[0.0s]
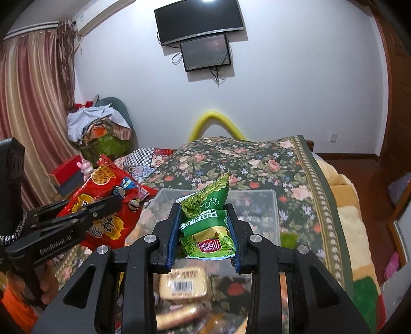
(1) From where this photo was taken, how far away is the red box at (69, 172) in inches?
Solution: 32.4
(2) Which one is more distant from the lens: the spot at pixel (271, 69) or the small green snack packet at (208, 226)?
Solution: spot at pixel (271, 69)
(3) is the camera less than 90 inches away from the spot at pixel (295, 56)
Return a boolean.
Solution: true
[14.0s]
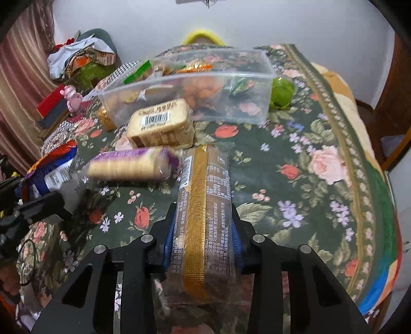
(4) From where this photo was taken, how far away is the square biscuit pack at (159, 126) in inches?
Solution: 6.2
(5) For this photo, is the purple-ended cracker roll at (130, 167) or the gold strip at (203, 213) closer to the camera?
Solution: gold strip
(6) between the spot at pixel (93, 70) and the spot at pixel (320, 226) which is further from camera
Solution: spot at pixel (93, 70)
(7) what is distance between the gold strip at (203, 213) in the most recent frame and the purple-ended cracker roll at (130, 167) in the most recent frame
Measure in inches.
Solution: 3.4
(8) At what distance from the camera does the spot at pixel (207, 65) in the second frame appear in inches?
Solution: 7.8
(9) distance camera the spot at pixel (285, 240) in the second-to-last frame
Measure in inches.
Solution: 9.0
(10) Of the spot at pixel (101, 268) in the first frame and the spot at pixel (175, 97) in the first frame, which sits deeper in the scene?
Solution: spot at pixel (175, 97) in the first frame
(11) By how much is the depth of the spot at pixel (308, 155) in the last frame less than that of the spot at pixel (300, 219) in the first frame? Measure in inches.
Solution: 5.2
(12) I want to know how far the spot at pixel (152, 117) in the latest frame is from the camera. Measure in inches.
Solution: 6.7
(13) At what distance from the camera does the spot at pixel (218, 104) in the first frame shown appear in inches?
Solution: 52.9
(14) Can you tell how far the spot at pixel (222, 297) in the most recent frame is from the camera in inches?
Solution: 2.5
